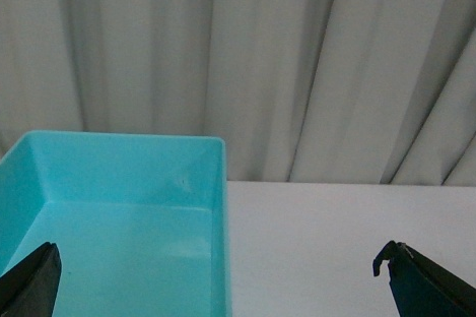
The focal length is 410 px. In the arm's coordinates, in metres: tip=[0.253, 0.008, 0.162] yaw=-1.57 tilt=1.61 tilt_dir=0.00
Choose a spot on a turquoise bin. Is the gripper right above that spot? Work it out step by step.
Turquoise bin: pixel (131, 247)
Going straight down, the gripper lands: below the picture
Gap right in the picture ≈ -0.057 m
Gap up in the picture ≈ 0.285 m
Picture right, in the arm's axes = (cos(yaw), sin(yaw)) = (cos(-1.57), sin(-1.57)) = (0.001, -1.000)
Picture up, in the arm's axes = (-sin(yaw), cos(yaw)) = (1.000, 0.001)
Move = gap right × picture right + gap up × picture up = -0.057 × (0.001, -1.000) + 0.285 × (1.000, 0.001) = (0.285, 0.057) m
Target = tip + move = (0.253, 0.008) + (0.285, 0.057) = (0.538, 0.065) m
Distance to move = √(0.285² + 0.057²) = 0.291 m
Lined up (within 0.02 m)? 0.291 ≥ 0.02, so no
